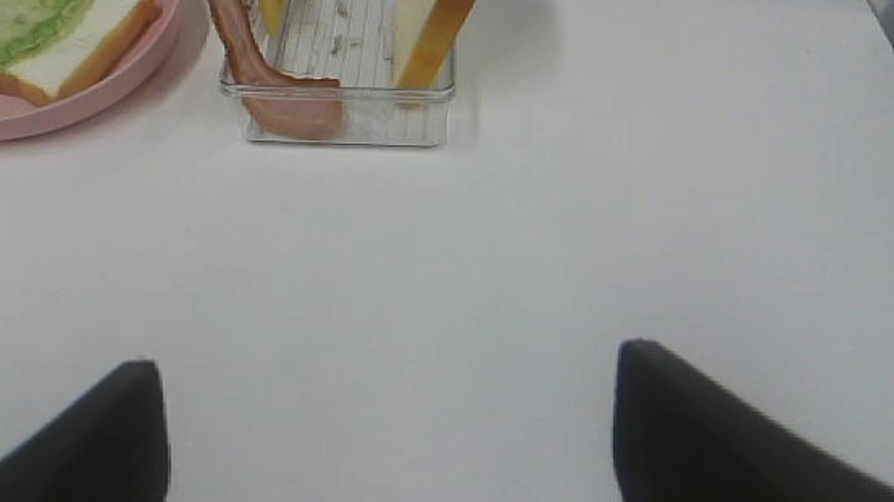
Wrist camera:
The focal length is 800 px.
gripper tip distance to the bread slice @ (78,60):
44 cm.
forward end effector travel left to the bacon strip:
35 cm.
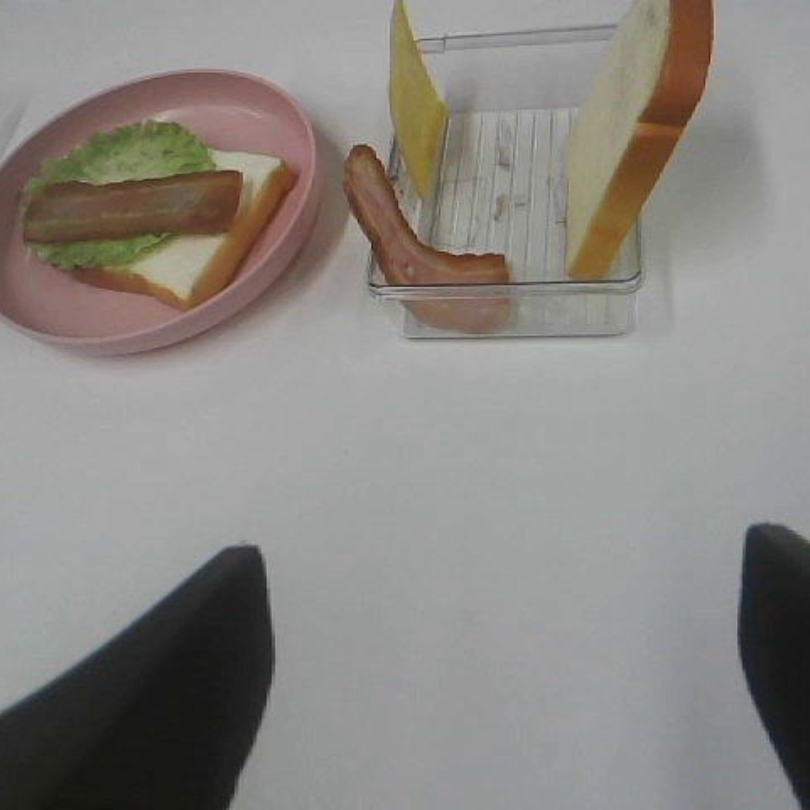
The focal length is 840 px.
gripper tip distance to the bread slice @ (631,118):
29 cm.
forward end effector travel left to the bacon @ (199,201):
37 cm.
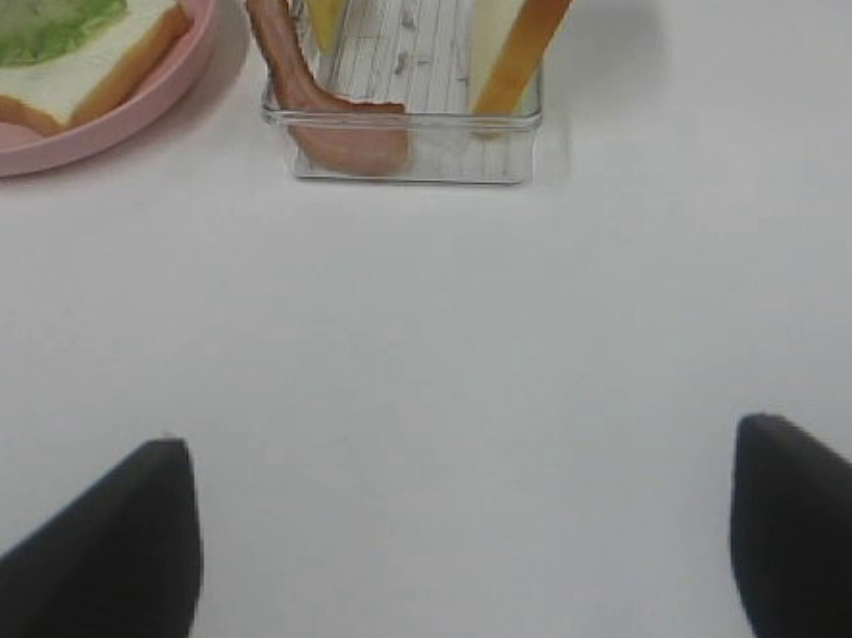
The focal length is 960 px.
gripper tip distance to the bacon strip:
36 cm.
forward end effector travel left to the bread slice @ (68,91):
39 cm.
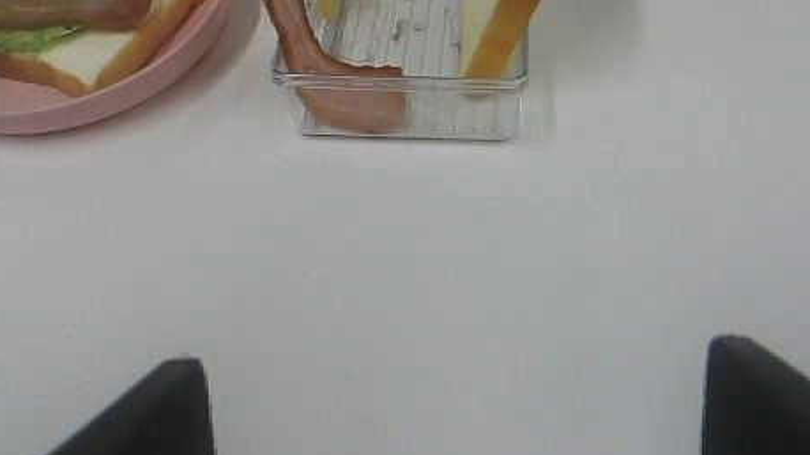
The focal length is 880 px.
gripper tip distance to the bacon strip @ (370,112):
36 cm.
